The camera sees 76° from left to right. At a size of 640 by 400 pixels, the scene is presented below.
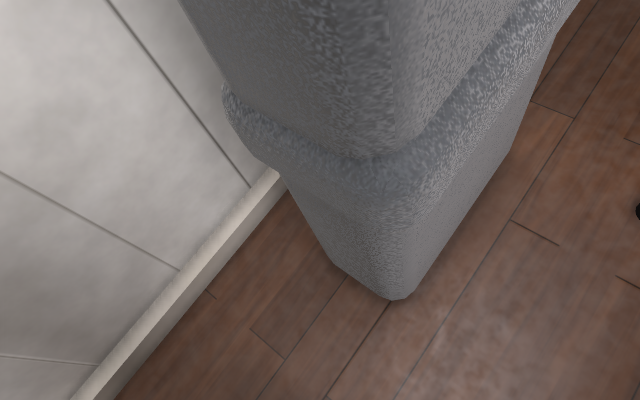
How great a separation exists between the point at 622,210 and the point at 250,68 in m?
1.06

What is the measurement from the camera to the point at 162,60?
744 mm

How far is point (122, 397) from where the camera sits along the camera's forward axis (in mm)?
1070

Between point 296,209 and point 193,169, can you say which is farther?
point 296,209

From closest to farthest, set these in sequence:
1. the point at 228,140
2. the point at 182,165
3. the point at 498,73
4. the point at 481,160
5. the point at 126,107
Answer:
the point at 498,73
the point at 126,107
the point at 481,160
the point at 182,165
the point at 228,140

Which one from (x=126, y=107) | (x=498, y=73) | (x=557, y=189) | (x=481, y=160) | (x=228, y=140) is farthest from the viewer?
(x=557, y=189)

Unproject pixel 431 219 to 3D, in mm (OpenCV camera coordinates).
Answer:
(186, 33, 682)

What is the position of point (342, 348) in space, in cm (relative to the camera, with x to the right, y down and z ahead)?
(5.6, 36.9, 101.5)

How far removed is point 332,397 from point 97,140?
29.76 inches

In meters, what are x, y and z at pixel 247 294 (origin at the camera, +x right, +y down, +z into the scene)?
(-0.199, 0.260, 1.124)

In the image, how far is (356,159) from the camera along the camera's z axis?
40.4cm

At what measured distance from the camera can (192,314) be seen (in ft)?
3.71

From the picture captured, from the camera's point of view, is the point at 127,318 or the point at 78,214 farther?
the point at 127,318

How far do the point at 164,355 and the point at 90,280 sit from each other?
34.0 cm

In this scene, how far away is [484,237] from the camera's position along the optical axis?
1.06 meters

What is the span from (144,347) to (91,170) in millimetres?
546

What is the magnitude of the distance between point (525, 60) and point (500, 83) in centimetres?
5.9

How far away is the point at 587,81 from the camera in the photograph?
1.20 m

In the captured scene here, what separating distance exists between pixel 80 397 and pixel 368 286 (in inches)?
30.01

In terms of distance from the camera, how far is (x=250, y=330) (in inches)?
42.49

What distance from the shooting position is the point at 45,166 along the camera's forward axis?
671mm

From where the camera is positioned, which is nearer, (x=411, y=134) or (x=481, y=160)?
(x=411, y=134)

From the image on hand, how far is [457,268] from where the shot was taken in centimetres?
104.3
